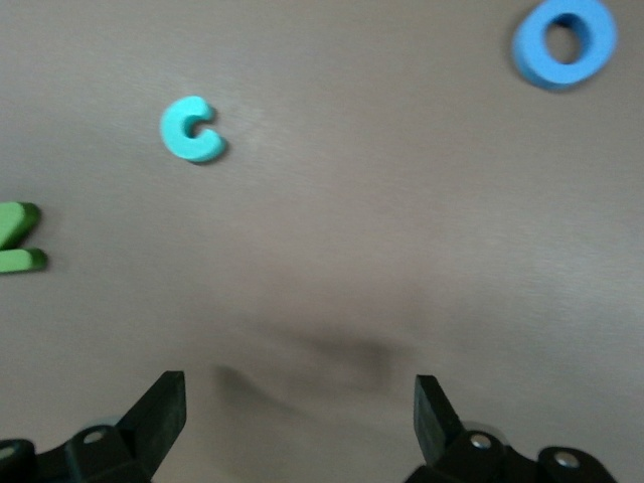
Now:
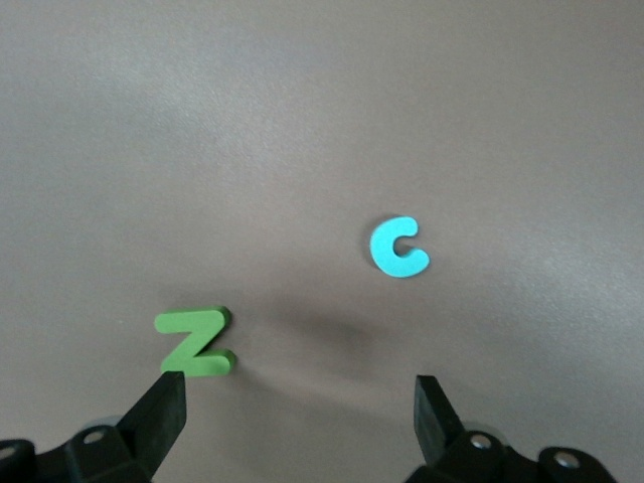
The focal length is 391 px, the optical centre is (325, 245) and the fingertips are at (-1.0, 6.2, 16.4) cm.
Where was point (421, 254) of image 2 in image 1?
[211, 133]
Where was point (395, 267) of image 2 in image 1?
[185, 148]
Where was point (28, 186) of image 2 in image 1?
out of view
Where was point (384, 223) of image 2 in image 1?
[173, 104]
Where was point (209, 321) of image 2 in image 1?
[8, 213]
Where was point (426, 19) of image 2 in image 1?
out of view
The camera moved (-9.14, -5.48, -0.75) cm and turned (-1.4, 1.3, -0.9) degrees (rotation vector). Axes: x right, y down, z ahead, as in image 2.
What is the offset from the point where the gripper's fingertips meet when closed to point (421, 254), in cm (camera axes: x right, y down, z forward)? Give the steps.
Match in image 1: (211, 133)
Lens distortion: small
Corrected for the turn = (211, 133) rotated by (1.4, -1.3, 0.9) degrees = (202, 120)
Disparity in x = 202 - 421 = -219 px
Pixels from centre = 202 - 325 = -123 px
Depth = (focal length * move right - pixels from centre * move ahead) / disparity = (391 * (-9.14) - (-123) * (-0.75)) / (-219) = (-3573.74 - 92.25) / (-219) = -3665.99 / (-219) = 16.7 cm
Right of the camera = (x - centre x) * depth / focal length = (421 - 325) * 16.7 / 391 = 4.1 cm
Down from the camera = (y - centre y) * depth / focal length = (254 - 245) * 16.7 / 391 = 0.4 cm
From the fingertips = (right, down, depth) - fingertips = (4.1, 0.4, 16.7) - (-1.0, 6.2, 16.4) = (5.1, -5.8, 0.3) cm
Between the fingers? no
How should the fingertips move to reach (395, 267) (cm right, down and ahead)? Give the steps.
Match in image 1: (185, 148)
Lens distortion: small
Corrected for the turn = (185, 148) rotated by (1.4, -1.3, 0.9) degrees = (176, 135)
Disparity in x = 176 - 395 = -219 px
Pixels from centre = 176 - 325 = -149 px
Depth = (focal length * move right - pixels from centre * move ahead) / disparity = (391 * (-9.14) - (-149) * (-0.75)) / (-219) = (-3573.74 - 111.75) / (-219) = -3685.49 / (-219) = 16.8 cm
Right of the camera = (x - centre x) * depth / focal length = (395 - 325) * 16.8 / 391 = 3.0 cm
Down from the camera = (y - centre y) * depth / focal length = (267 - 245) * 16.8 / 391 = 0.9 cm
From the fingertips = (right, down, depth) - fingertips = (3.0, 0.9, 16.8) - (-1.0, 6.2, 16.4) = (4.0, -5.3, 0.4) cm
Between the fingers? no
